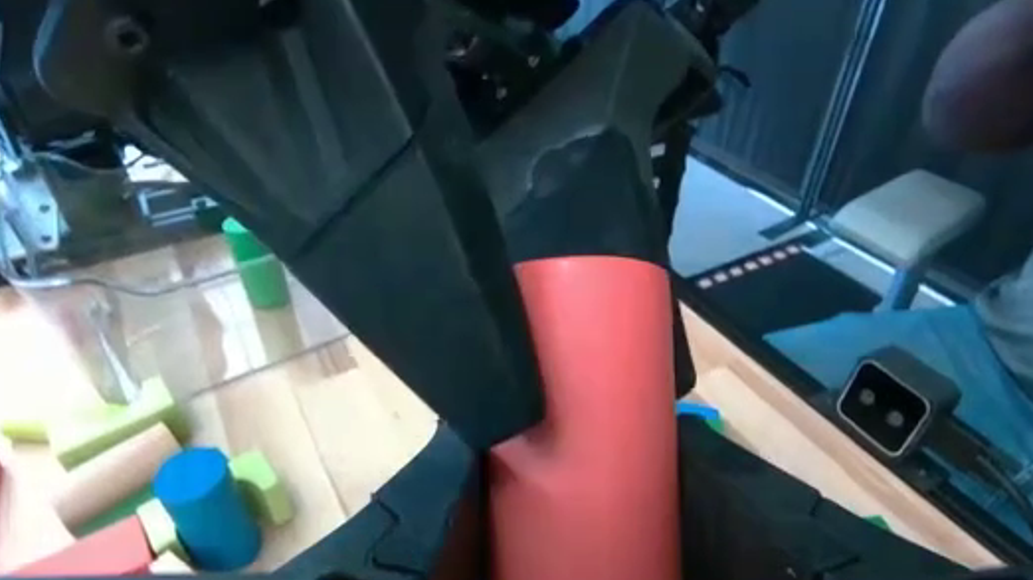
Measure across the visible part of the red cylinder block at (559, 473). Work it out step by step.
True size ≈ 2.5 cm
Endpoints: (489, 476), (675, 470)
Apparent size = √((675 − 489)² + (476 − 470)²) = 186 px
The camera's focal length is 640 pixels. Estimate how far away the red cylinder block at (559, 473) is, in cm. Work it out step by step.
Distance from the camera = focal length × true size / apparent size = 640 × 2.5 / 186 = 8.6 cm
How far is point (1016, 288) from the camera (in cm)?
60.7
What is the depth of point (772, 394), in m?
0.400
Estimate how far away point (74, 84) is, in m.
0.086
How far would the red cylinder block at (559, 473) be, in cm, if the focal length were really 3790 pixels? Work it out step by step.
Distance from the camera = focal length × true size / apparent size = 3790 × 2.5 / 186 = 50.9 cm
